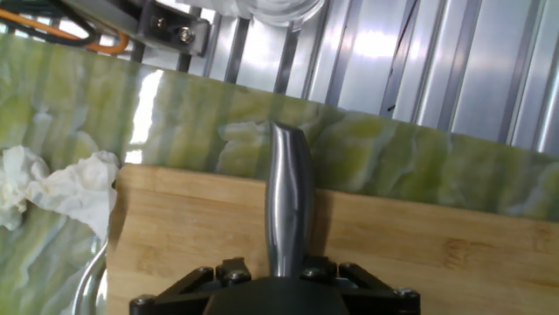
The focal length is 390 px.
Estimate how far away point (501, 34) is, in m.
0.272
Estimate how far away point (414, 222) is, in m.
0.260
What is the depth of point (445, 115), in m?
0.277
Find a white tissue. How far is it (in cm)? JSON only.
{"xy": [74, 192], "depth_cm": 30.5}
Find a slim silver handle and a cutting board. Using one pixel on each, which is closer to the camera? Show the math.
Slim silver handle: pixel (290, 185), depth ~ 21.2 cm
Cutting board: pixel (476, 258), depth ~ 25.3 cm
Comparison: 21.2 < 25.3
Closer: slim silver handle
